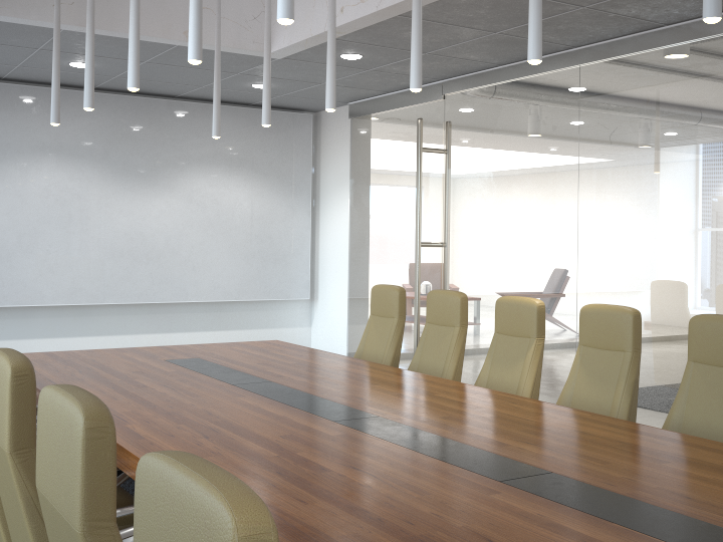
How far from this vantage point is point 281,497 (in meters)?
3.03

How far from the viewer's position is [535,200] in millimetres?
8298

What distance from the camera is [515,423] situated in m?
4.30

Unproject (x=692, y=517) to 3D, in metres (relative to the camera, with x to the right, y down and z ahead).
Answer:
(1.05, 0.78, 2.85)

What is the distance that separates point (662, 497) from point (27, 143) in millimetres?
8669

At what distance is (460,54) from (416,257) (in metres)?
2.40

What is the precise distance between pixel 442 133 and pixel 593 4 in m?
3.34

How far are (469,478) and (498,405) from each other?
4.89 ft

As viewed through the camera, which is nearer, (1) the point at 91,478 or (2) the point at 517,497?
(1) the point at 91,478

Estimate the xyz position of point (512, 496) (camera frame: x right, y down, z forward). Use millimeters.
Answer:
(517, 768, 3066)

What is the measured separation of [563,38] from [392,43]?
58.3 inches

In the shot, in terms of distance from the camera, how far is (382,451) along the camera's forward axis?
3701 mm

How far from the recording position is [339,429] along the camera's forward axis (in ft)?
13.5

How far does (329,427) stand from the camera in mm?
4162

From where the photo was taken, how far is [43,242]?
10107mm

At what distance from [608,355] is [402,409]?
4.50 ft

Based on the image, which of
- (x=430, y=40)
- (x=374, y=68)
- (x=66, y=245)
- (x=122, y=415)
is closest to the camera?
(x=122, y=415)

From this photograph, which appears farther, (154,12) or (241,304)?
(241,304)

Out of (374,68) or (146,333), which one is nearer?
(374,68)

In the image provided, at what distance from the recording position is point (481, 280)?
9.00m

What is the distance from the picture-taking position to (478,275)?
356 inches

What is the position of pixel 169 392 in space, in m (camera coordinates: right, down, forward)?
(-1.07, 0.68, 5.03)

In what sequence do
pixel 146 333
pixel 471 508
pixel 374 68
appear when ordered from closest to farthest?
pixel 471 508
pixel 374 68
pixel 146 333
